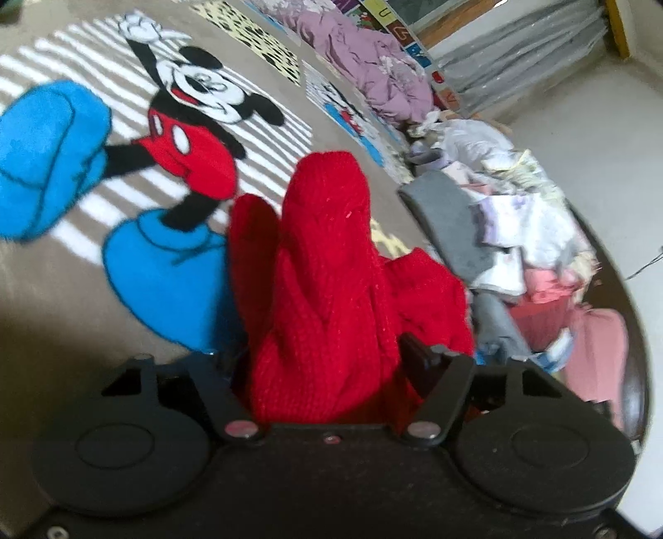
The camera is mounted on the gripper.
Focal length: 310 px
Kindly provide the distance between the spot at [265, 178] and the spot at [222, 44]. Give it in mm. Roughly is fine.
=> approx. 291 millimeters
Kindly provide the distance between the spot at [251, 454] and the spot at [180, 229]. Give it in mm. Roughly is fine.
=> approx. 134 millimeters
Kindly provide the distance between the spot at [200, 263] and the spot at [469, 254]. Give it in mm. Roughly is fine.
=> approx. 559 millimeters
Compared with the spot at [251, 454], is the spot at [117, 310] closer to the camera? Reply YES or NO.
=> NO
For this image, determine the depth of the spot at [469, 254]. Give it in mm. Roughly is fine.
=> approx. 590 millimeters
